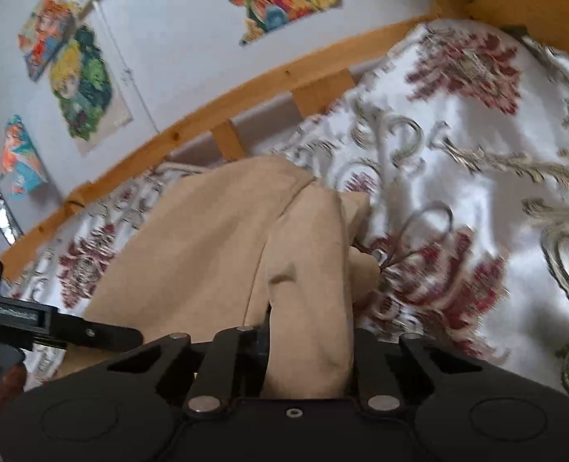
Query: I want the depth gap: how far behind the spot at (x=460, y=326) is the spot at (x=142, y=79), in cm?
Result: approx. 52.9 centimeters
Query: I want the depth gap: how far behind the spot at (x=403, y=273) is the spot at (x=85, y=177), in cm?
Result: approx. 64.9 centimeters
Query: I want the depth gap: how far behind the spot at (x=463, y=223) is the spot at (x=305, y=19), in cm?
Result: approx. 36.2 centimeters
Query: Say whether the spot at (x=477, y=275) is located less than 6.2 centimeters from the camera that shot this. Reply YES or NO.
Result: NO
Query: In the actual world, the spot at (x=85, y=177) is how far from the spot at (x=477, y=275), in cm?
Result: approx. 105.2 centimeters
